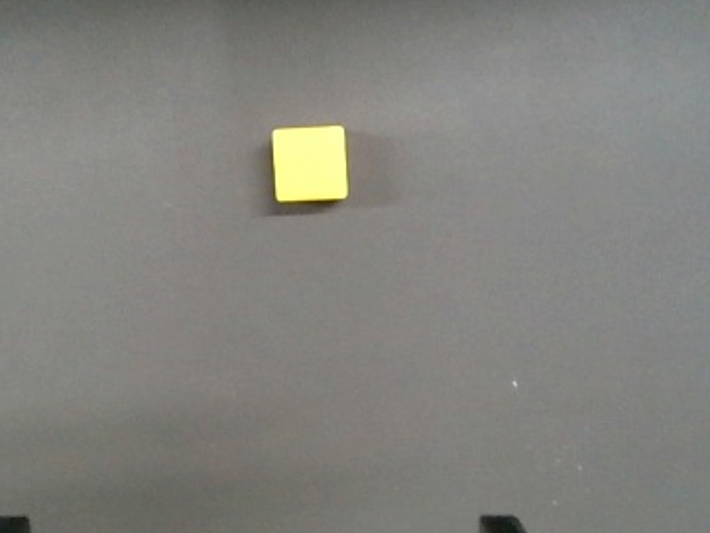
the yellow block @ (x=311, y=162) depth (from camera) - 52.7 cm
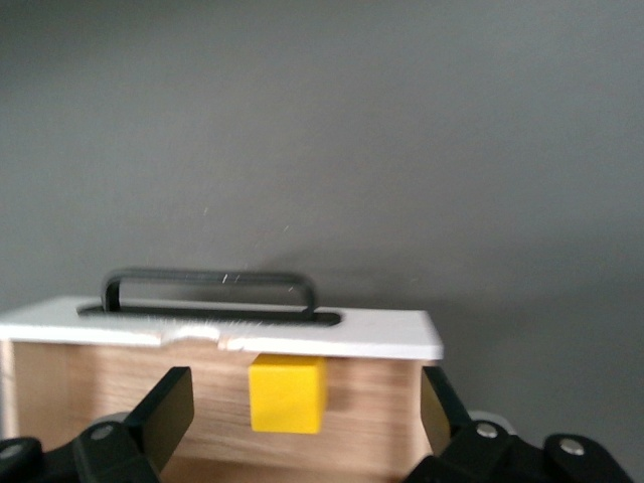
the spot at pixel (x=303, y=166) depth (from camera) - 41.4 cm
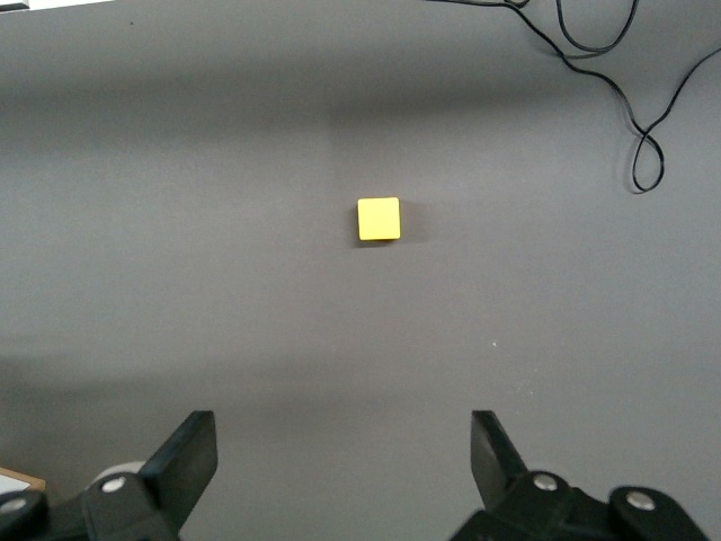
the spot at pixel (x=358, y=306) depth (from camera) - 60.0 cm
